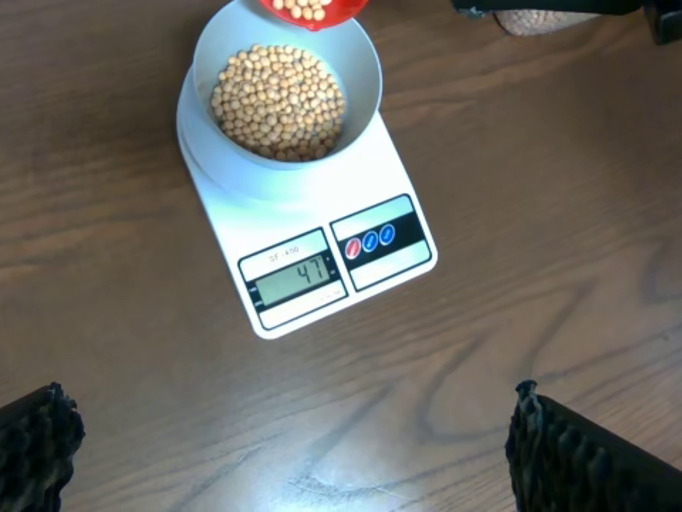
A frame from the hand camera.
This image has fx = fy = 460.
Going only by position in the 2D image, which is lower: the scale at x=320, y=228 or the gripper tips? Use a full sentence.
The gripper tips are lower in the 2D image.
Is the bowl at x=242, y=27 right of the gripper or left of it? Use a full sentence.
To bring the tool in line with the bowl at x=242, y=27, nudge it left.
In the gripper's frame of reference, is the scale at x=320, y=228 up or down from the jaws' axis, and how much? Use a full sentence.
The gripper's vertical error to the scale at x=320, y=228, expressed in its own frame, is 0.059 m down.
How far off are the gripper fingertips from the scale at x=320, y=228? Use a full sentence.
The gap between the jaw tips and the scale is about 0.252 m.
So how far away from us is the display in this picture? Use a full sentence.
The camera sees the display at a depth of 0.338 m.
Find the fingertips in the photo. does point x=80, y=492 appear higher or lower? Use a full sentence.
Point x=80, y=492 is lower in the photo.
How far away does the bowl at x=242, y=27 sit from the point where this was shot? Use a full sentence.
The bowl at x=242, y=27 sits 0.307 m from the camera.
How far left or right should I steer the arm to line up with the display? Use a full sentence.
In the left-right direction, the display is displaced from the claw by 0.004 m to the right.
